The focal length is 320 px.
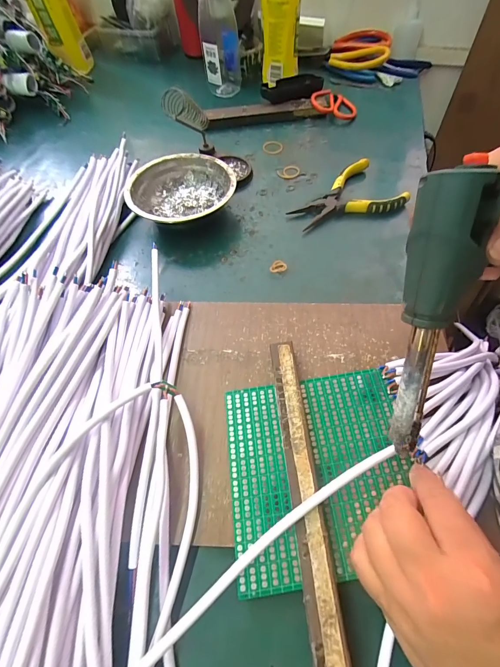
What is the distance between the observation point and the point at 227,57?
0.521 m

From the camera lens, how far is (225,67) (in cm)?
54.0

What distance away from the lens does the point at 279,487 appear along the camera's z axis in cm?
23.8

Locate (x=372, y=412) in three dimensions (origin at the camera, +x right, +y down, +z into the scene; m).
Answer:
(0.101, 0.064, 0.256)

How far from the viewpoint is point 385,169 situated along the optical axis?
422mm

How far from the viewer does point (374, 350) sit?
287 mm

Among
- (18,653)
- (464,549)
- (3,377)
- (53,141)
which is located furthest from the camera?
(53,141)

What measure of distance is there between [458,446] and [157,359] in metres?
0.248

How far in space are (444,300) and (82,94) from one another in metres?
0.691

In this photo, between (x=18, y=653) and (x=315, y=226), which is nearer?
(x=18, y=653)

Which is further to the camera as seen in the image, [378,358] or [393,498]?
[378,358]

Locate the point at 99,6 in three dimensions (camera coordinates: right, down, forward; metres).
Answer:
(-0.324, -0.712, 0.675)

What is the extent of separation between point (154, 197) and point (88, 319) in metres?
0.210

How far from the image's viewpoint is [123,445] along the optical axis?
0.244 m

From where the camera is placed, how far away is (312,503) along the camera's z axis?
214mm

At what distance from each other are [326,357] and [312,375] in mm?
23

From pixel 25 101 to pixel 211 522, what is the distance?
70.3 cm

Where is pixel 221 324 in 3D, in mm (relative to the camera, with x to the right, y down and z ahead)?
(-26, -9, 312)

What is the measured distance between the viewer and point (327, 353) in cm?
29.0

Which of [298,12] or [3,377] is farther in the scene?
[298,12]

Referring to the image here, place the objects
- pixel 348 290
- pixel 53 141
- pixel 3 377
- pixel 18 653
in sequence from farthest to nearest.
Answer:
pixel 53 141 → pixel 348 290 → pixel 3 377 → pixel 18 653

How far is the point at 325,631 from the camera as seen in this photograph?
187 millimetres

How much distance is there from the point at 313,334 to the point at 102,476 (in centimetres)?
20.1
